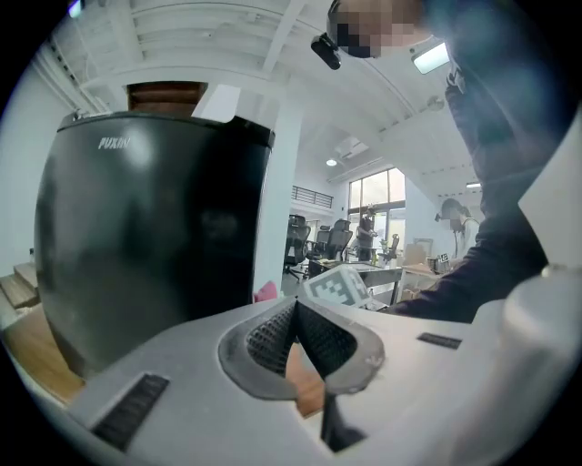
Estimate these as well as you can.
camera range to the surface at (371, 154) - 492cm
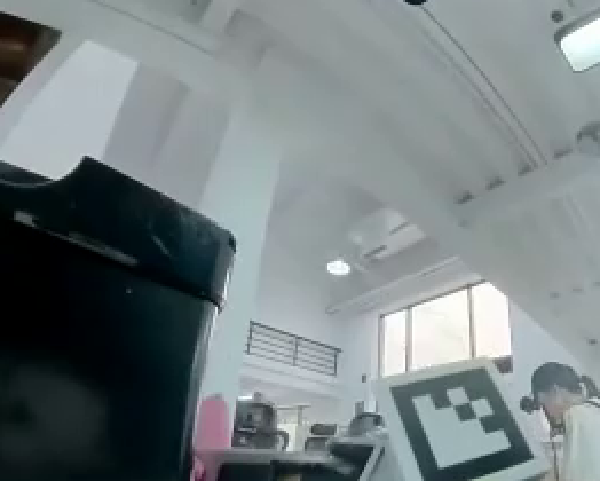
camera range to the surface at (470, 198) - 237cm
